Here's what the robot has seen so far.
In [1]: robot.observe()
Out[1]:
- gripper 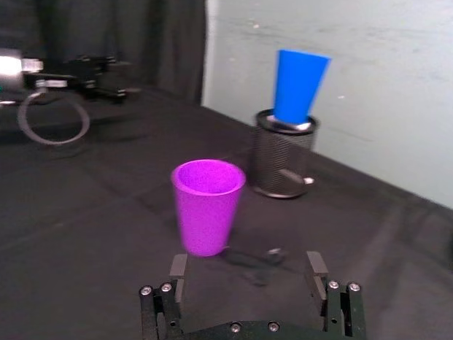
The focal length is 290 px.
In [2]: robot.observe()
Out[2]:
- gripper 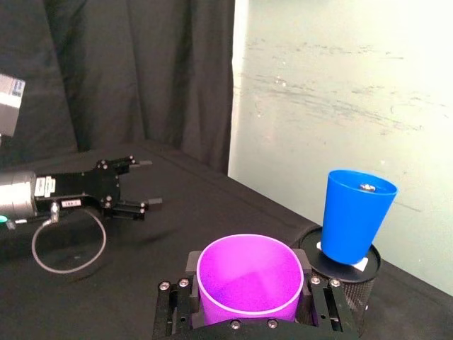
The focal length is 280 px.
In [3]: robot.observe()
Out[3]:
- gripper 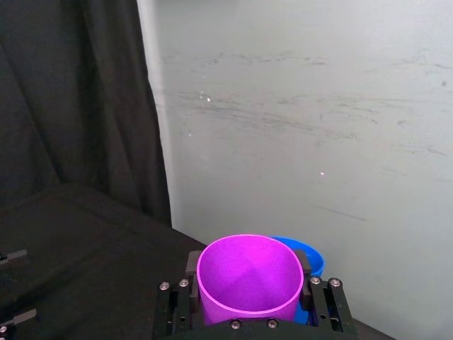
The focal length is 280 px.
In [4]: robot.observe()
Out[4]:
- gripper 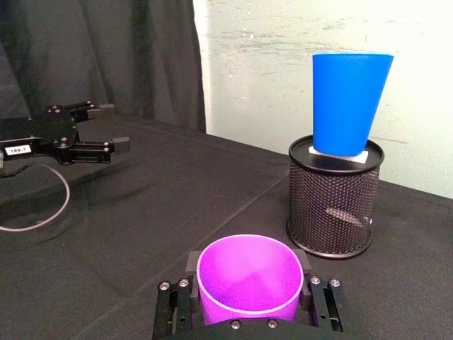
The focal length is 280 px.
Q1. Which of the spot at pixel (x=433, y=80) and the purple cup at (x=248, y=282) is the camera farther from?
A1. The spot at pixel (x=433, y=80), I'd say.

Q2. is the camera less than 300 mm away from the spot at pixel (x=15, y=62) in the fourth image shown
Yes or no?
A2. No

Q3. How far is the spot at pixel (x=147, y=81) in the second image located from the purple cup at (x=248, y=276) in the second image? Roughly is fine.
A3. It comes to 756 mm.

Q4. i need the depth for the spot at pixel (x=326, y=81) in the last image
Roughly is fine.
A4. It's roughly 221 mm from the lens.

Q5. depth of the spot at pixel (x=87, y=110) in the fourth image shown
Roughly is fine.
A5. 362 mm from the camera.

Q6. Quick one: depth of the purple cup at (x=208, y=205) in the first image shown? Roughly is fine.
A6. The camera is 244 mm from the purple cup at (x=208, y=205) in the first image shown.

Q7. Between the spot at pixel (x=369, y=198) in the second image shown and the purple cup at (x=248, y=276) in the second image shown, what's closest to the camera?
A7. The purple cup at (x=248, y=276) in the second image shown is nearer the lens.

